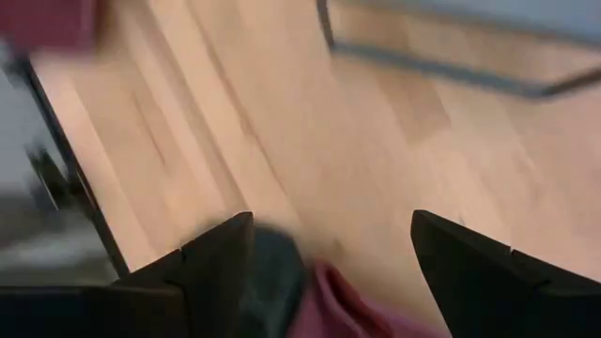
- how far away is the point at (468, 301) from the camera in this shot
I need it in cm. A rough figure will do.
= 8
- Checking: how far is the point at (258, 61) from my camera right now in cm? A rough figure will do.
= 34
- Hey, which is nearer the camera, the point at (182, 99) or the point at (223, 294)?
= point at (223, 294)
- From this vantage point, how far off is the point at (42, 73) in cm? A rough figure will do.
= 40
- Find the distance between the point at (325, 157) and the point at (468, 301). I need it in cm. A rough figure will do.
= 26
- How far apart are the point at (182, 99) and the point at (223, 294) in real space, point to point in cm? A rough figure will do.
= 33
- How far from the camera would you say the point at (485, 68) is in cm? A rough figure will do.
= 30
